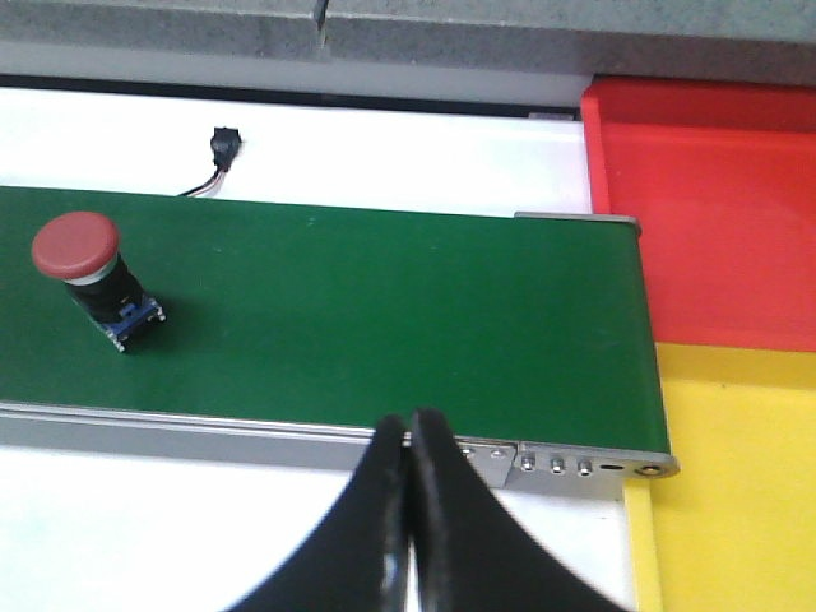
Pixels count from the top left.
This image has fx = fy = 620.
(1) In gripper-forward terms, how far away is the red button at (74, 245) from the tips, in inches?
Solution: 7.4 in
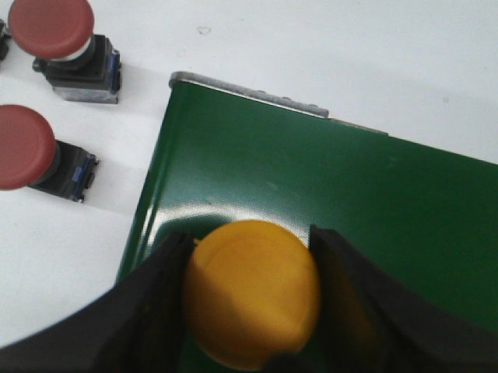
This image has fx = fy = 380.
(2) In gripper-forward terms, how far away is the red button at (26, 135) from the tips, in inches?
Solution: 2.6 in
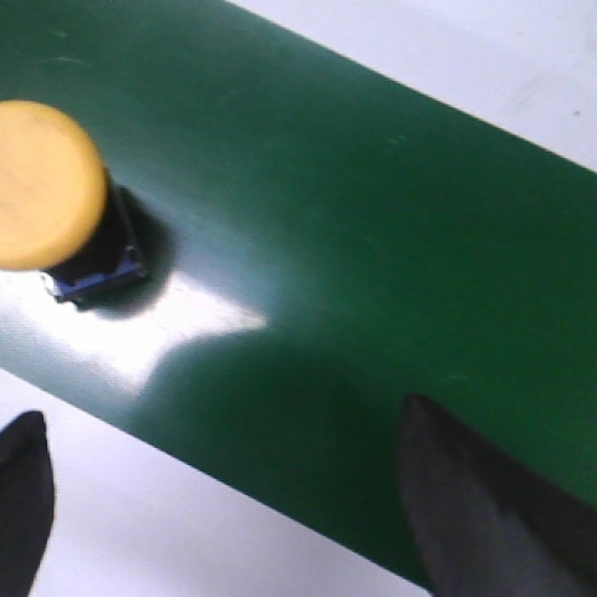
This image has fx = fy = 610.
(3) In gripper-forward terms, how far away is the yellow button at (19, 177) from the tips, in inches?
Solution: 1.4 in
